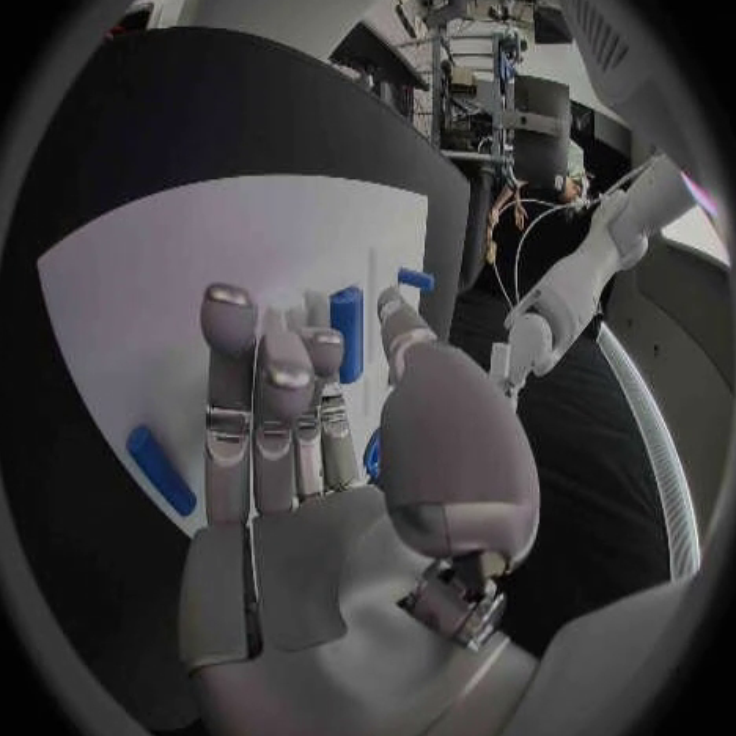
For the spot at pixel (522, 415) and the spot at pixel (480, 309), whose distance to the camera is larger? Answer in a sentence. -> The spot at pixel (480, 309) is deeper.
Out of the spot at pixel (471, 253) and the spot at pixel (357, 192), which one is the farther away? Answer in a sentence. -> It's the spot at pixel (471, 253).
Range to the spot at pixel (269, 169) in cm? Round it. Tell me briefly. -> 9 centimetres or so.
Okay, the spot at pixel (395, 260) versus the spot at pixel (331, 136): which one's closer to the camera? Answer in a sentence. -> The spot at pixel (331, 136) is the nearer one.
